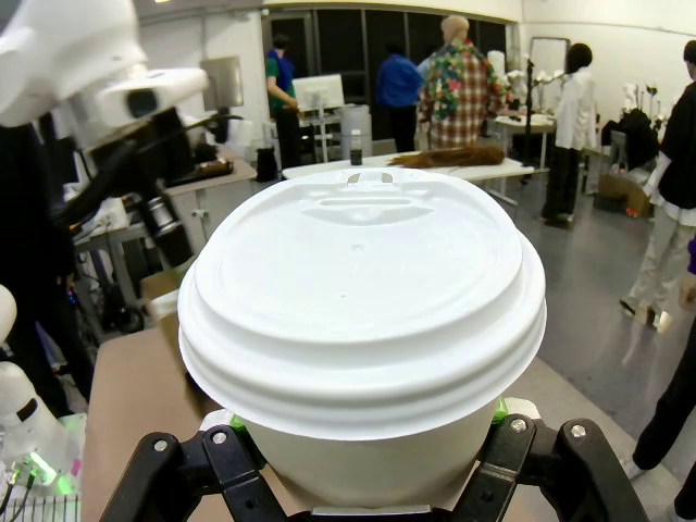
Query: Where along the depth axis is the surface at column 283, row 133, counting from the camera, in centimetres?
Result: 430 centimetres.
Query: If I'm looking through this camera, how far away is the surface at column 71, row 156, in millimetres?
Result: I'd say 2195 millimetres.
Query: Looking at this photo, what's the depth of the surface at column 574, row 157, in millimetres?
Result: About 3050 millimetres.
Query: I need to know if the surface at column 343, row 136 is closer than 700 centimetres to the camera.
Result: Yep
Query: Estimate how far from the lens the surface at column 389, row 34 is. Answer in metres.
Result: 5.98 metres or so.
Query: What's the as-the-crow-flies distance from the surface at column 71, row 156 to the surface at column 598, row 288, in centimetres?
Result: Looks like 383 centimetres.
